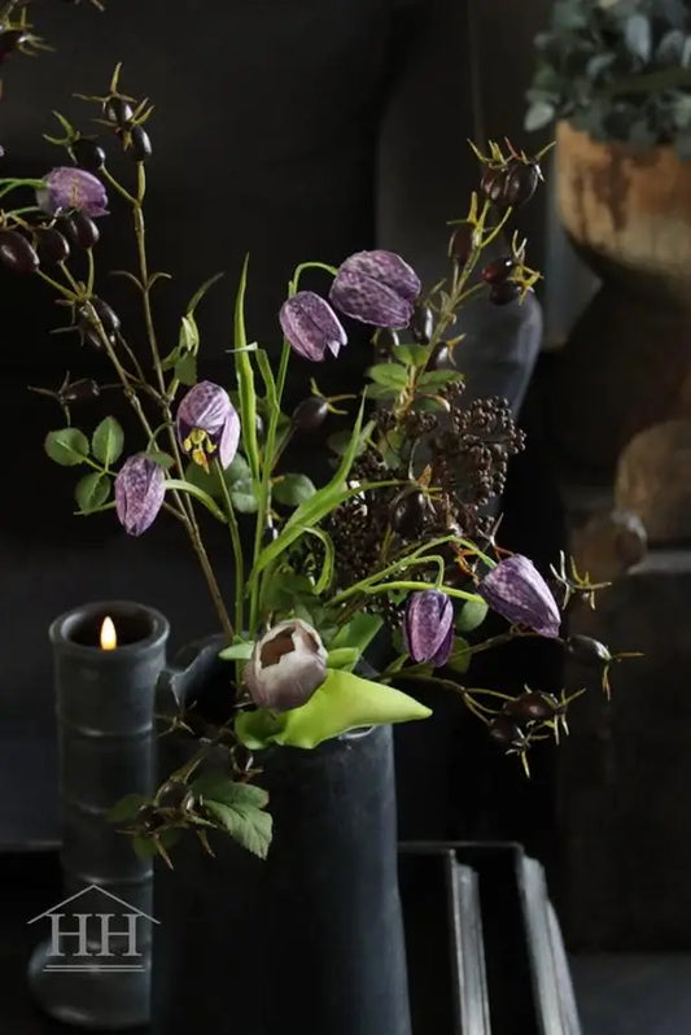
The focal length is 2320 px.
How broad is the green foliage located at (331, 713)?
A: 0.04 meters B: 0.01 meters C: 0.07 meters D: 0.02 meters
A

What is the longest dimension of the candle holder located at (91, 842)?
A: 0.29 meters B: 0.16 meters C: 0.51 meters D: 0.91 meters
A

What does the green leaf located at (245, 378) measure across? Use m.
0.01 meters

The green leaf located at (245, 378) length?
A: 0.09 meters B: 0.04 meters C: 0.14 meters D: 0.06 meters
C

